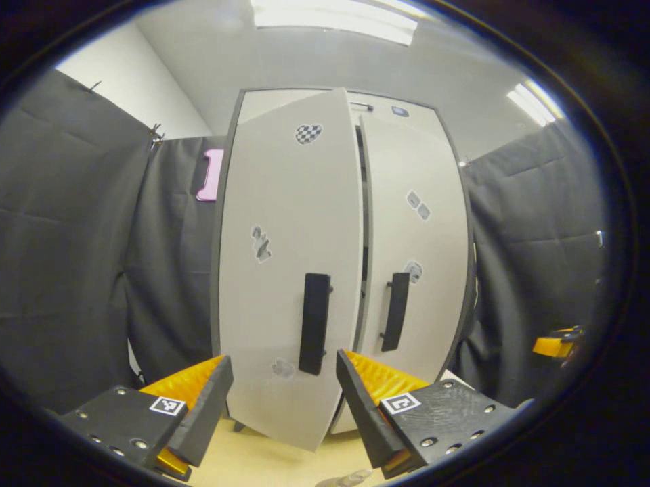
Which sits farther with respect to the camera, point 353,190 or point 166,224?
point 166,224

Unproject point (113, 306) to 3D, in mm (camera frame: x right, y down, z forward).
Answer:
(-876, 314, 545)

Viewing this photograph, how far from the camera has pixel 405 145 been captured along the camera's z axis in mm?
385

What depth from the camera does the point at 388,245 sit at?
342 millimetres

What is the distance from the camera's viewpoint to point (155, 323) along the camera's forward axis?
0.683 metres

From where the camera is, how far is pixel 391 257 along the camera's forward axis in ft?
1.117

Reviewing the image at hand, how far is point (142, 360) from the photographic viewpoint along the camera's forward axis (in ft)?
2.020

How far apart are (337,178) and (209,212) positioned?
0.792 metres

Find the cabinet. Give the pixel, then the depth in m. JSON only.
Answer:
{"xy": [323, 203], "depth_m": 0.292}

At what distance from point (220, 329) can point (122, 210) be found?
2.842 ft

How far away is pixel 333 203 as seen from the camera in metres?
0.286

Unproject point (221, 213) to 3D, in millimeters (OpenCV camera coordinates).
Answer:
(-195, -67, 376)

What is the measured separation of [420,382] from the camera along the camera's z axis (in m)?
0.087

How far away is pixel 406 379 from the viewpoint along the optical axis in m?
0.094

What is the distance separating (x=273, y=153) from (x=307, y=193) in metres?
0.120

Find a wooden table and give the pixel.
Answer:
(269, 460)

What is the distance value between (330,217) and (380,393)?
0.240 m

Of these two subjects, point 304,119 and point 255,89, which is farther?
point 255,89

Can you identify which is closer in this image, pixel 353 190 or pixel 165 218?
pixel 353 190
